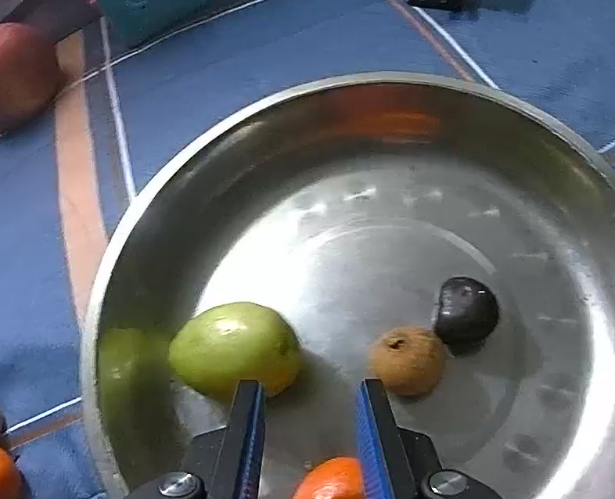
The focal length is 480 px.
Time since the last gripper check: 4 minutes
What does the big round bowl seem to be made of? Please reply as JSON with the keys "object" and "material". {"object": "bowl", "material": "metal"}
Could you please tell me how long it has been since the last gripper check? It has been 4 minutes since the last gripper check.
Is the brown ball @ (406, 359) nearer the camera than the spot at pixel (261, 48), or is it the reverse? The brown ball @ (406, 359) is closer.
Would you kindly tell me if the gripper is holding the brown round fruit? No, it isn't
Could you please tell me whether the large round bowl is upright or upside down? Upright
